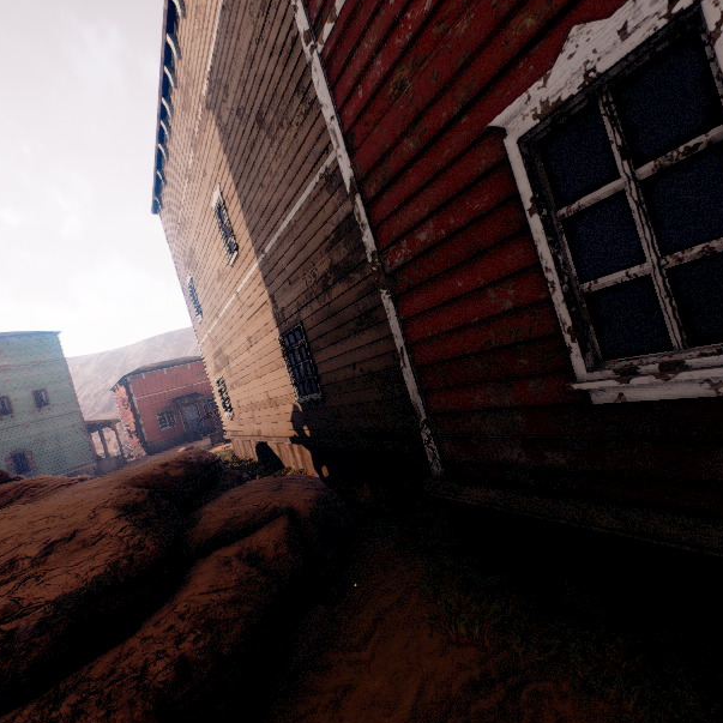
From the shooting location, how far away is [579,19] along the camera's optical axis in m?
1.82

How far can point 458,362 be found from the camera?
2.98 m

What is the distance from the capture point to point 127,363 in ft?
260

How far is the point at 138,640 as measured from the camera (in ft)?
8.76

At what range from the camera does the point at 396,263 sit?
328 cm

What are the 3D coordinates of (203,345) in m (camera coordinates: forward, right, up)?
(15.69, -6.51, 0.65)

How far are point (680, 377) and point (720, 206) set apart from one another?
9.52m

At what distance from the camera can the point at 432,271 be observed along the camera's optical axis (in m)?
2.96

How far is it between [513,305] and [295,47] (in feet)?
17.1

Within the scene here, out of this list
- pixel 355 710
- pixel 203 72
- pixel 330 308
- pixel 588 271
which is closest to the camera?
pixel 355 710

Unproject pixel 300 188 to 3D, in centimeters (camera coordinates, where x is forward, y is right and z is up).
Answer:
(613, -98, 276)

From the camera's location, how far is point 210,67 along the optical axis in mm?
7904

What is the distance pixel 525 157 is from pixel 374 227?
57.8 inches

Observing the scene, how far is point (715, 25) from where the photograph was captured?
145 centimetres

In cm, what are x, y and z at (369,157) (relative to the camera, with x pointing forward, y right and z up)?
(322, 7, 170)

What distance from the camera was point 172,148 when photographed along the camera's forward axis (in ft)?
39.5

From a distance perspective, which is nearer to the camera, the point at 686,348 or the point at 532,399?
the point at 686,348

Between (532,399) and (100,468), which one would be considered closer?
(532,399)

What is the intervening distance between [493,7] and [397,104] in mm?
855

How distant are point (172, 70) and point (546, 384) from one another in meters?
12.4

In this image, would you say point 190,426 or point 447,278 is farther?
point 190,426

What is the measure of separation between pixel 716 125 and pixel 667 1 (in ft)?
33.1

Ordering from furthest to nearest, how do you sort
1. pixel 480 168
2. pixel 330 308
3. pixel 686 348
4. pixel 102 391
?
1. pixel 102 391
2. pixel 330 308
3. pixel 480 168
4. pixel 686 348
